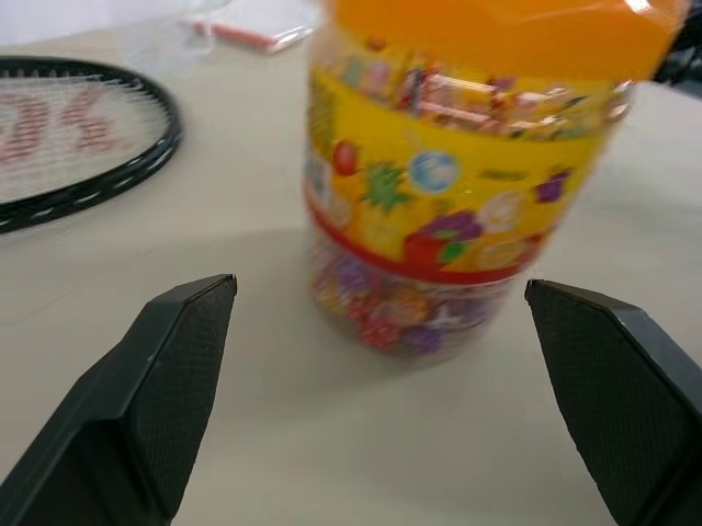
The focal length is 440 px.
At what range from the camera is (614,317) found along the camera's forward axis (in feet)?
0.241

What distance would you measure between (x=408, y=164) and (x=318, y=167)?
4.9cm

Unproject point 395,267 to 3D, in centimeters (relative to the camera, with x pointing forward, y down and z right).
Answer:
(19.5, 0.2, 2.0)

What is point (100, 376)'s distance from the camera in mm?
61

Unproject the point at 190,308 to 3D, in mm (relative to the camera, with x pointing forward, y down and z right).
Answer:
(75, 8, -28)

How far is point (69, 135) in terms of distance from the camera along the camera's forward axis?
1.132 ft

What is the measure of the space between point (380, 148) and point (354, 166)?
16 mm

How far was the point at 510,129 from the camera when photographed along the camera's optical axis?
0.462 ft

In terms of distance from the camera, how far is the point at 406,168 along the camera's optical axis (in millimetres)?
159

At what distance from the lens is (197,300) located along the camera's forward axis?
80 mm

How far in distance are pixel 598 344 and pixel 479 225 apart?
9.9 centimetres

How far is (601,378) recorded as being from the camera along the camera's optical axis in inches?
2.89

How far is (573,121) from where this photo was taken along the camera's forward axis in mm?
141

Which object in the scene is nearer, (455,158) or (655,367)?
(655,367)

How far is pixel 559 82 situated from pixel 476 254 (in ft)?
0.242

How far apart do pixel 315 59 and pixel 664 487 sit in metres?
0.162

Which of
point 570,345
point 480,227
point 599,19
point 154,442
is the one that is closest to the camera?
point 154,442

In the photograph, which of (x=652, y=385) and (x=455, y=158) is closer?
(x=652, y=385)

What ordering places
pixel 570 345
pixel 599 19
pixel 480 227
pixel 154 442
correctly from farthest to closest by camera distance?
pixel 480 227 > pixel 599 19 > pixel 570 345 > pixel 154 442

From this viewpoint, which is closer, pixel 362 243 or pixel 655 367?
pixel 655 367

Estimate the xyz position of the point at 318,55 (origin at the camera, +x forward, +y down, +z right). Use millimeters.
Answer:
(162, -79, -12)

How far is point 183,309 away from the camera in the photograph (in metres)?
0.073
